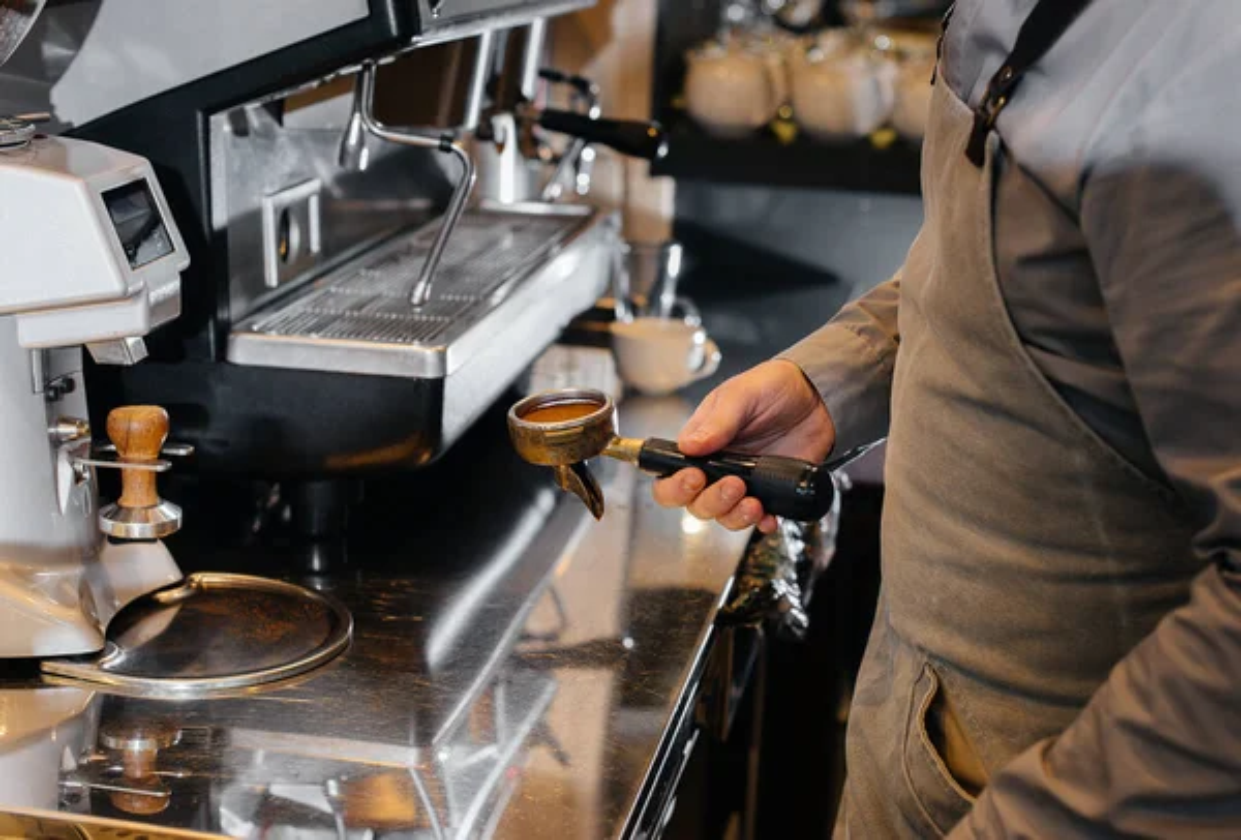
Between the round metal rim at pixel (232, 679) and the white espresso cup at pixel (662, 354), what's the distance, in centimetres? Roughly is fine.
Approx. 82 centimetres.
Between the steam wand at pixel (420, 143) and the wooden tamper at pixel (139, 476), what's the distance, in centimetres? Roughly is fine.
Approx. 38 centimetres.
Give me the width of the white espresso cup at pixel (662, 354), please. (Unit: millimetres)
Approx. 71 millimetres.
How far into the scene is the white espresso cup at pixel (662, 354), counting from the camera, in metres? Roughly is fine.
Approx. 2.21 metres.
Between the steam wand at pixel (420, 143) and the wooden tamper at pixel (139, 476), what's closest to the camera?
The wooden tamper.
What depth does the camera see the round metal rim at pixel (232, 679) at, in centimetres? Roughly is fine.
Approx. 148 centimetres.
